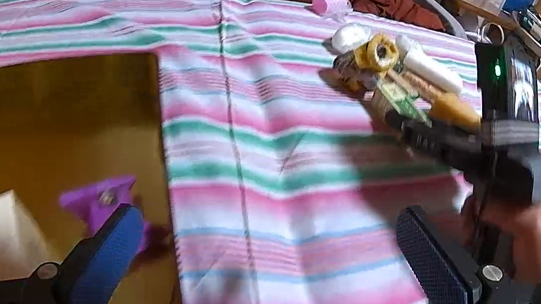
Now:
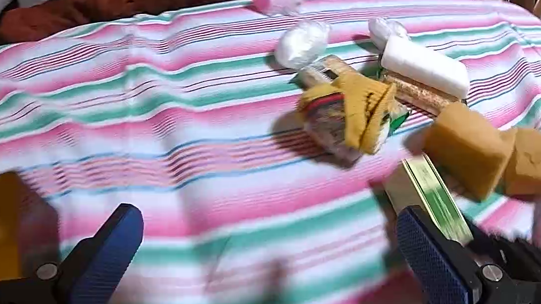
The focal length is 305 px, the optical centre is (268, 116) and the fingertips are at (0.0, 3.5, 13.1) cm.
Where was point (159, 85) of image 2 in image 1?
[249, 39]
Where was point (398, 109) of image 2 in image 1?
[412, 91]
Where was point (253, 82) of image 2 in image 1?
[314, 55]
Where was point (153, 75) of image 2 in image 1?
[243, 32]
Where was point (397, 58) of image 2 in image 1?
[414, 59]
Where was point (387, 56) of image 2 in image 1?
[407, 58]
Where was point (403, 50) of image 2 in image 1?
[419, 56]
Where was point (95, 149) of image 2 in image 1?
[199, 66]
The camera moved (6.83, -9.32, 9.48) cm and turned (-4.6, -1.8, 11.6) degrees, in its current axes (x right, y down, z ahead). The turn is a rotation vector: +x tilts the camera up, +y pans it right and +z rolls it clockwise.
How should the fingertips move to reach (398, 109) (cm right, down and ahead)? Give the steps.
Match in image 1: (412, 91)
Lens distortion: too large to triangulate
Estimated depth ≈ 25.7 cm
Right of the camera ≈ 11.8 cm
Down from the camera ≈ -0.6 cm
From the fingertips = (right, down, depth) - fingertips = (11.8, -0.6, 25.7) - (0.0, 3.5, 13.1) = (11.8, -4.1, 12.6) cm
Between the fingers? no
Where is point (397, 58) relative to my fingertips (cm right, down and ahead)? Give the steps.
Match in image 1: (414, 59)
Lens distortion: too large to triangulate
Estimated depth ≈ 27.7 cm
Right of the camera ≈ 12.7 cm
Down from the camera ≈ -5.8 cm
From the fingertips = (right, down, depth) - fingertips = (12.7, -5.8, 27.7) - (0.0, 3.5, 13.1) = (12.7, -9.3, 14.6) cm
Between the fingers? no
